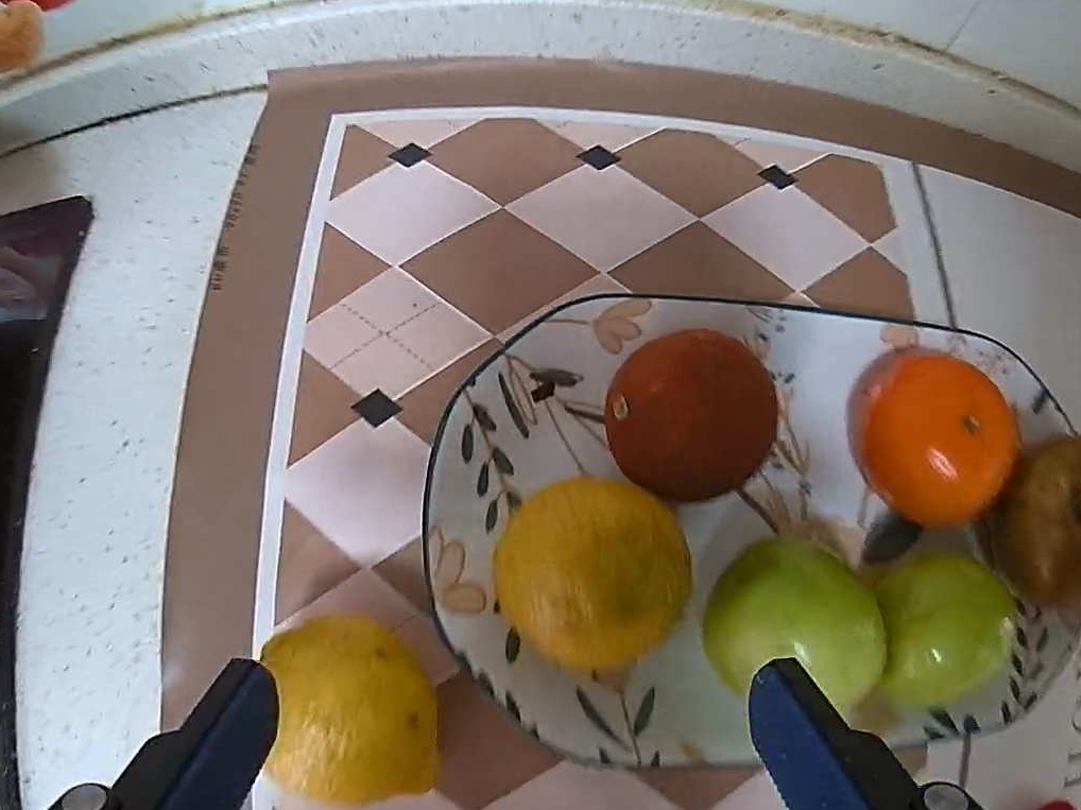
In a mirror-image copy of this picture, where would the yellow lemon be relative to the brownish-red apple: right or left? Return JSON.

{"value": "right"}

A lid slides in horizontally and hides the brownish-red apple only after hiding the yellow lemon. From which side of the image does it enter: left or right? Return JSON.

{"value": "left"}

